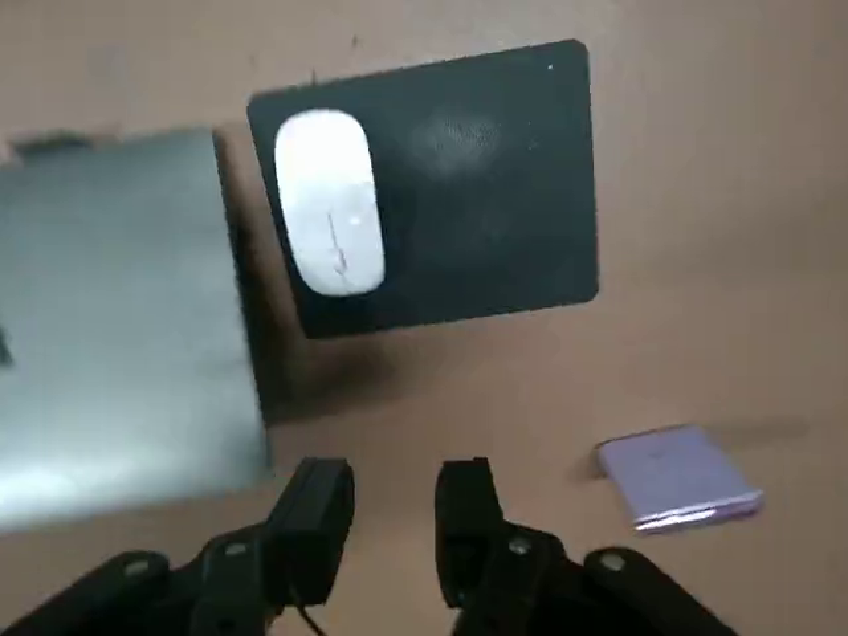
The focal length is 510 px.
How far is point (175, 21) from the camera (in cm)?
29.6
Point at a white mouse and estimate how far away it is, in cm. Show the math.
Location: (331, 217)
Edge pixels: (315, 110), (341, 295)
Size in pixels = √((341 − 315)² + (295 − 110)²) = 187 px
Physical size ≈ 11.2 cm
Depth = focal length × physical size ÷ size in pixels = 510 × 11.2 ÷ 187 = 30.5 cm
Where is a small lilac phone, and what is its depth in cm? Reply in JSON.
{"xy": [680, 478], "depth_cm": 32.5}
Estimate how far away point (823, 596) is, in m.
0.453
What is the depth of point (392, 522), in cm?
42.1
